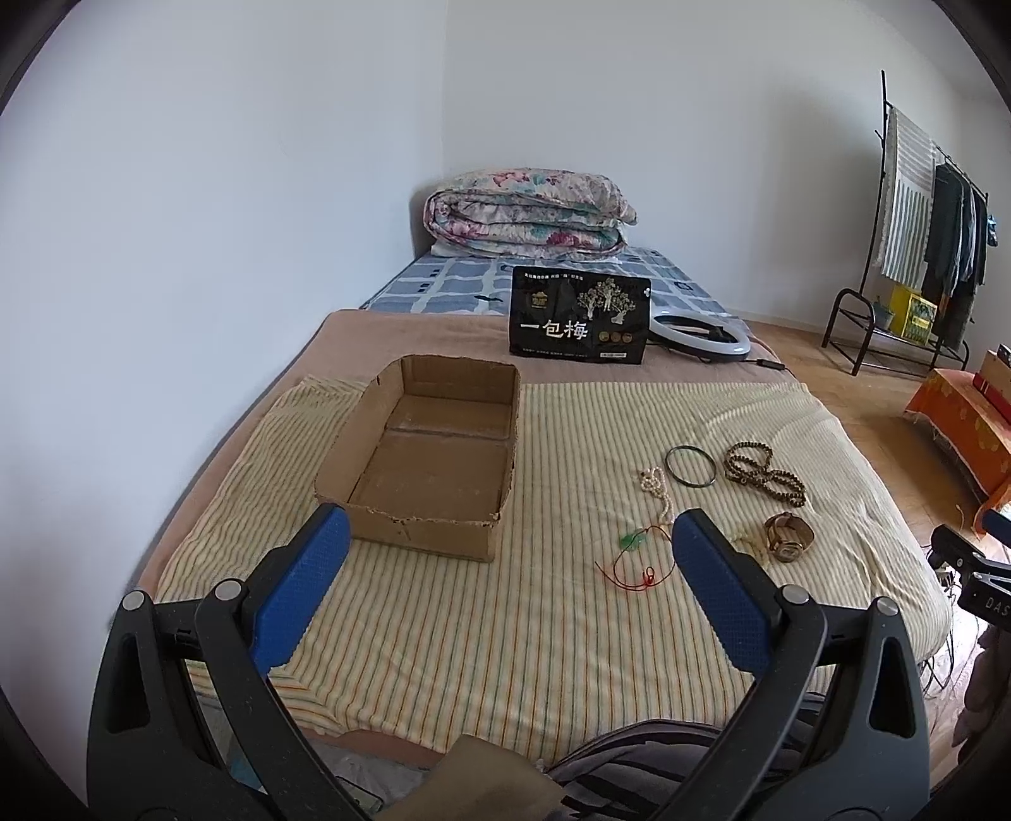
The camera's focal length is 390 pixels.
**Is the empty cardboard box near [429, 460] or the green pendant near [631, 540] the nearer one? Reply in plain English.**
The green pendant, I think.

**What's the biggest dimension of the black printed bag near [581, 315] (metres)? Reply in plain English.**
That's around 0.234 meters.

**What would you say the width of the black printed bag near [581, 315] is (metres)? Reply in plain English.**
0.150 meters, roughly.

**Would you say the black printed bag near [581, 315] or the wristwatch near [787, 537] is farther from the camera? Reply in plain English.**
Probably the black printed bag.

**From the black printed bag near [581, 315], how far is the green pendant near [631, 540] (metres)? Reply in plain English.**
I get 0.391 meters.

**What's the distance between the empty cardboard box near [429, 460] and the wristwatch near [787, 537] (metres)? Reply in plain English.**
0.419 meters

